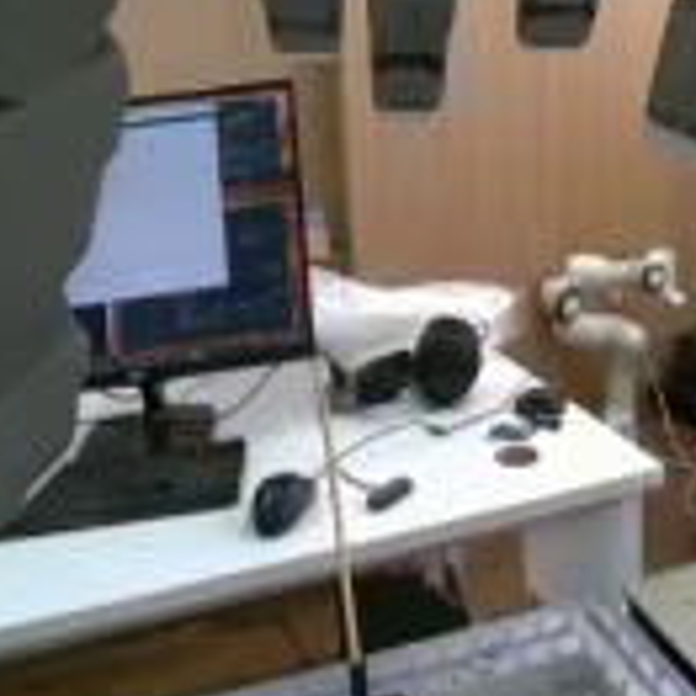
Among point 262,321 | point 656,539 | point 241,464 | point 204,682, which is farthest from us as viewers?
point 656,539

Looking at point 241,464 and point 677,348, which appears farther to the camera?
point 677,348

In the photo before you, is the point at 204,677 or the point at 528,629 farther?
the point at 204,677

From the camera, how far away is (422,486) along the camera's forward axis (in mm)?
920

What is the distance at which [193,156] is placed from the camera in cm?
109.8

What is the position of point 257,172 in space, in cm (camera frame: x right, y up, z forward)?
(-13.6, 20.1, 110.2)

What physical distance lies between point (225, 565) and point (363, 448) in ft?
0.937

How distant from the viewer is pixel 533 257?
2.854 m

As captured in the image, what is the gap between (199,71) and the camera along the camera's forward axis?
2.698 meters

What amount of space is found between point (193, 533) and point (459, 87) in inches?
82.92

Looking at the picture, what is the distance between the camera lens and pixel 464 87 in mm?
2690

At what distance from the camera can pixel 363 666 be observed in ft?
1.565

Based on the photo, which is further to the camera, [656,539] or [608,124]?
[608,124]

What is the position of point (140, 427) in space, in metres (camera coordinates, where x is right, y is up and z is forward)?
(-0.324, -0.093, 1.157)

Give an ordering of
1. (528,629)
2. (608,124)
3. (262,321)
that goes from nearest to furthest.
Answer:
(528,629), (262,321), (608,124)

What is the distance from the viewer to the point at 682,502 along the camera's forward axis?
269.6 centimetres

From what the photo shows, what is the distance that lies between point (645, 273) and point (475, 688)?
8.338 feet

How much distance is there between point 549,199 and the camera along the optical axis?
9.353ft

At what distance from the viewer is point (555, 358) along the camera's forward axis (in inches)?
115.84

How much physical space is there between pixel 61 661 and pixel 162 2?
1.712m

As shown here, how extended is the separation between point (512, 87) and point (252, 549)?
225.3 centimetres

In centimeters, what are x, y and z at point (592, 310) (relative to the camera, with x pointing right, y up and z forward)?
(97.1, 11.2, 285.7)

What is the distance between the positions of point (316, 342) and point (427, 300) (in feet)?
0.680
